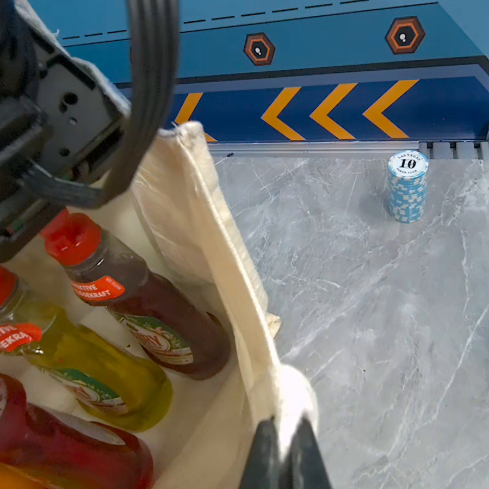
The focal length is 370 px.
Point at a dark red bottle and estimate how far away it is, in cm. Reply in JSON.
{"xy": [183, 337], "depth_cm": 28.1}
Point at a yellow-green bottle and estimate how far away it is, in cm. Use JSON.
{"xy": [118, 384], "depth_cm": 28.3}
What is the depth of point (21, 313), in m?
0.222
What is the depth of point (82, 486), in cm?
25.4
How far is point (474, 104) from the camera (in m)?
0.514
